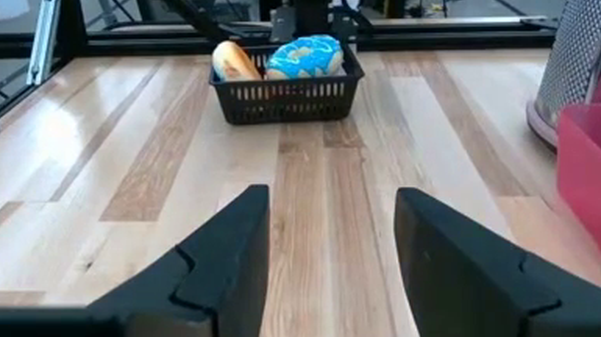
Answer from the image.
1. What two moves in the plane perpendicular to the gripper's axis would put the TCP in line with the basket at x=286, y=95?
The gripper should go 1.1 cm left and 10.2 cm down.
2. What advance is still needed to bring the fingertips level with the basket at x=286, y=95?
Roughly 39.6 cm ahead of the tips.
